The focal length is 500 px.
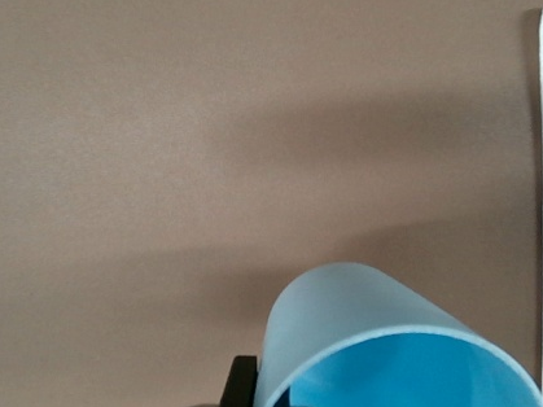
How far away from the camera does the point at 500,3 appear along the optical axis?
242 mm

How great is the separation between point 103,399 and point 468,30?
0.272 metres

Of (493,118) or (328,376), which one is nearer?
(328,376)

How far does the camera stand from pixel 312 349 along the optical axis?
12.0 centimetres

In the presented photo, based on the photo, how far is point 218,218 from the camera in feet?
0.856

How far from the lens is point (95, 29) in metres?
0.253

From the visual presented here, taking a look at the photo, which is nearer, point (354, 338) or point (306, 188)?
point (354, 338)

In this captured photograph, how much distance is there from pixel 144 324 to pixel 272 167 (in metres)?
0.108

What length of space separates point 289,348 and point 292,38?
0.547ft

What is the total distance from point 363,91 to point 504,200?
0.092 metres

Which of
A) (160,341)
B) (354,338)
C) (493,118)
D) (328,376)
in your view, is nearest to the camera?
(354,338)

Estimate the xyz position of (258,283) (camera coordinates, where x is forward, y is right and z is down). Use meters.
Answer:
(0.264, -0.007, 0.042)

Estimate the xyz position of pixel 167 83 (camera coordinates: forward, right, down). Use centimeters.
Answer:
(25.4, -5.2, -6.0)

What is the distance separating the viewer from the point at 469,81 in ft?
0.809

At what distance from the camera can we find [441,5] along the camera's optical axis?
0.798ft

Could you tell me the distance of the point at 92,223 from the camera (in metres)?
0.264

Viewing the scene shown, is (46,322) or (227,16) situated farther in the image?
(46,322)

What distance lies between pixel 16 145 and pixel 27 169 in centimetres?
1.3

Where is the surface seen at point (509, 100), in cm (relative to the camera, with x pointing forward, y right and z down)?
(24.7, 12.0, -5.2)

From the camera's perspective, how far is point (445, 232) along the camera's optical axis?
0.839 feet

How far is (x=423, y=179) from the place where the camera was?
0.253 metres

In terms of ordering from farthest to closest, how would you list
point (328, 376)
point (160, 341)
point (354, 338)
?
1. point (160, 341)
2. point (328, 376)
3. point (354, 338)

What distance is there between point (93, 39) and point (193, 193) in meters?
0.091
